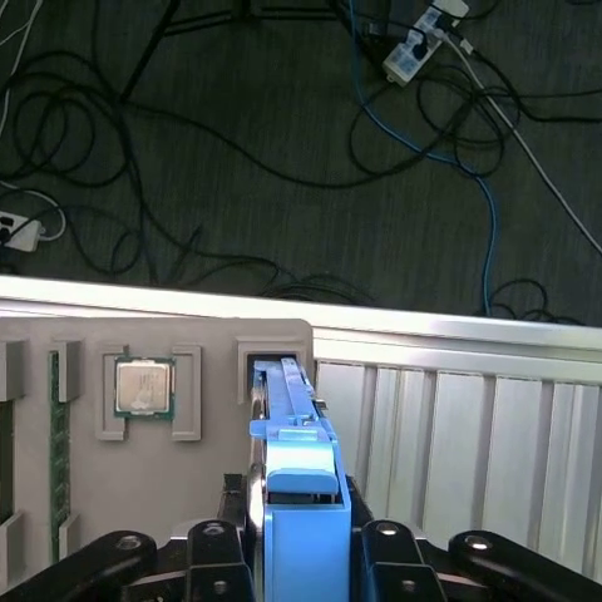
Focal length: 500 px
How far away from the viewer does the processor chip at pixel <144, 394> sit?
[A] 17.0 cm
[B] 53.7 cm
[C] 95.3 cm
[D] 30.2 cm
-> D
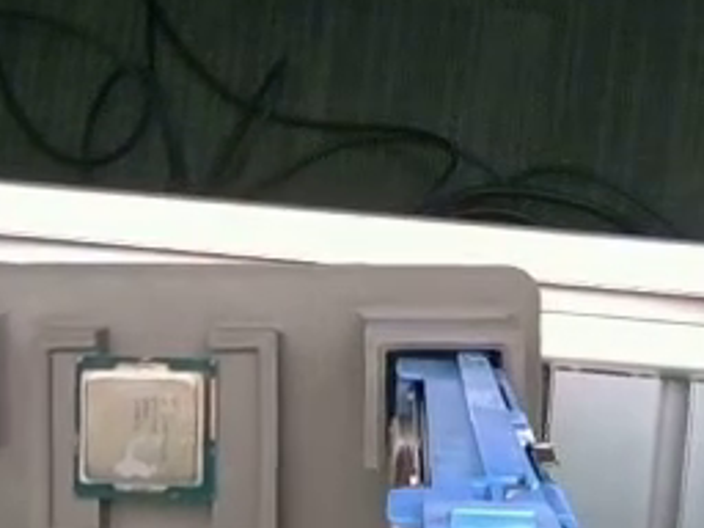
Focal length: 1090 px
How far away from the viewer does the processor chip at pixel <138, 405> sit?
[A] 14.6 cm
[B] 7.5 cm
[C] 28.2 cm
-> C
